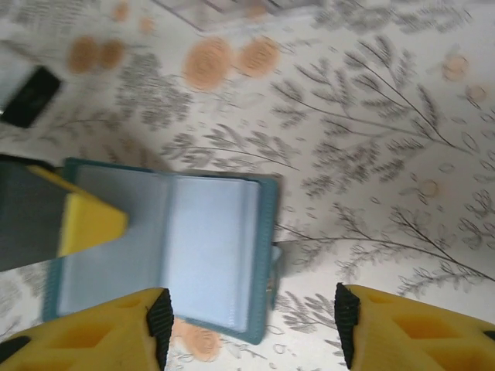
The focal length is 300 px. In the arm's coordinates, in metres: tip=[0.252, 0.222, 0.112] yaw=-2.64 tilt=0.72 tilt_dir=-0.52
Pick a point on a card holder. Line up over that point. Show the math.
Card holder: at (227, 303)
Spot straight below the gripper: (320, 267)
Error right in the picture ~ -0.063 m
Error up in the picture ~ -0.026 m
Picture right, in the arm's axes = (cos(yaw), sin(yaw)) = (cos(-2.64), sin(-2.64)) = (-0.877, -0.481)
Picture up, in the arm's axes = (-sin(yaw), cos(yaw)) = (0.481, -0.877)
Move = error right * picture right + error up * picture up = -0.063 * (-0.877, -0.481) + (-0.026) * (0.481, -0.877) = (0.043, 0.053) m
Target = tip + move = (0.252, 0.222) + (0.043, 0.053) = (0.295, 0.275) m
Distance to move = sqrt(0.043**2 + 0.053**2) = 0.068 m
Lined up to begin with (within 0.02 m)? 0.068 >= 0.02, so no
